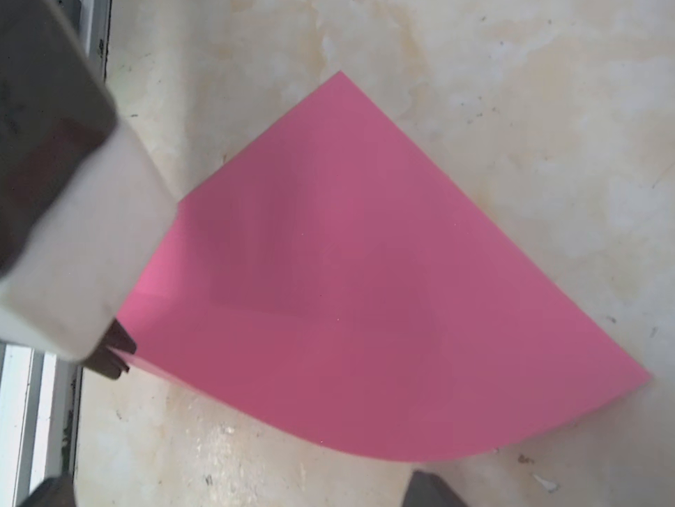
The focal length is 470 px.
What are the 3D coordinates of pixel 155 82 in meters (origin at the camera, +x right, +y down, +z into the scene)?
(-0.123, -0.107, 0.289)

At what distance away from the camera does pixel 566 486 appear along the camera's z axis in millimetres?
192

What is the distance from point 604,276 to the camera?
0.690 ft

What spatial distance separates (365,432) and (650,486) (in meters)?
0.094

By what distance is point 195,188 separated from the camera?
0.845 ft

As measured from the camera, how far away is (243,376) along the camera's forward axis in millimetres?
222

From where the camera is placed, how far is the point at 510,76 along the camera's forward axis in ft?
0.799

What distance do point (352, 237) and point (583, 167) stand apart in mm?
101

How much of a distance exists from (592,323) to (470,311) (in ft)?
0.139

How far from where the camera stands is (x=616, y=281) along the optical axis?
209 mm

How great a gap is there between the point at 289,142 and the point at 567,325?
0.148 m

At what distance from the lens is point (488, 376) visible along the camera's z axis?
0.206m

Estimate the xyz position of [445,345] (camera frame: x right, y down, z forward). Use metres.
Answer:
(0.042, 0.035, 0.213)

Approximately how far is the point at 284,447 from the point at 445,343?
8.0 cm

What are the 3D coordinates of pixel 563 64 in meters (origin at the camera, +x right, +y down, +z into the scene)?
(0.102, -0.084, 0.241)

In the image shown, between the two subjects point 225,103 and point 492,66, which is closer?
point 492,66

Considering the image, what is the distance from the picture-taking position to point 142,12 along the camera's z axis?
312 millimetres

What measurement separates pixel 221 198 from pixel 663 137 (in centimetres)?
20.0

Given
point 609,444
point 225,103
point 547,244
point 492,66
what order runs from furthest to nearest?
1. point 225,103
2. point 492,66
3. point 547,244
4. point 609,444

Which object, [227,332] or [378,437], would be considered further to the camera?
[227,332]

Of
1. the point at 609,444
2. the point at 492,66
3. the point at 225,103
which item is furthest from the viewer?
the point at 225,103

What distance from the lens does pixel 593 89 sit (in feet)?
0.768

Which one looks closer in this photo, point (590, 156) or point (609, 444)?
point (609, 444)
